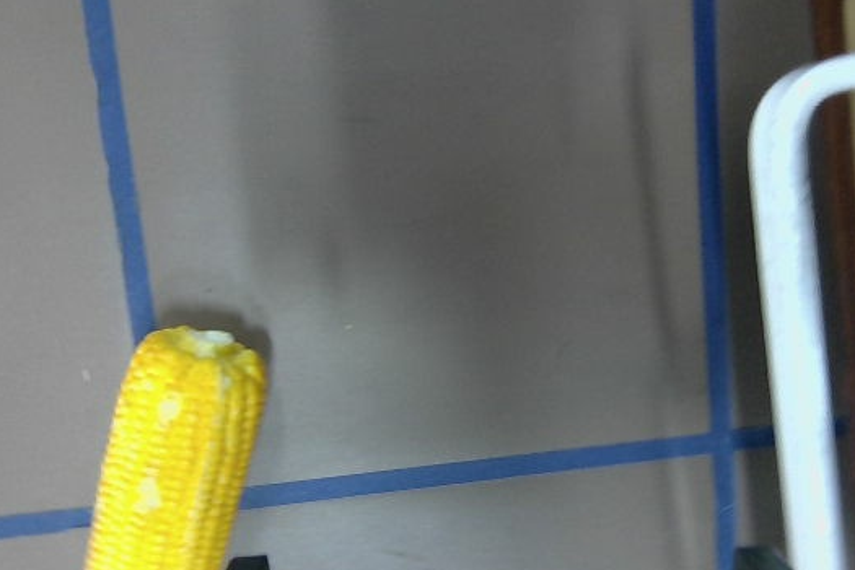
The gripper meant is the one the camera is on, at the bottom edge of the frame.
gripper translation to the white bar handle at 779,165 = 6.5 cm to the right, 8.6 cm up, 2.1 cm forward
